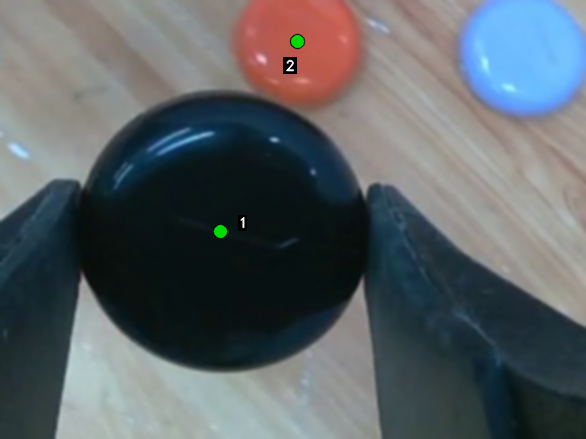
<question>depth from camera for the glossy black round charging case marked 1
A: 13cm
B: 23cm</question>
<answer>A</answer>
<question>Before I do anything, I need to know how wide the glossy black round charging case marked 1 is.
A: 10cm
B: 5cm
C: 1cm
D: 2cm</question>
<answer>B</answer>
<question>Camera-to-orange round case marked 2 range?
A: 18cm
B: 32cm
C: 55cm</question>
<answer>B</answer>
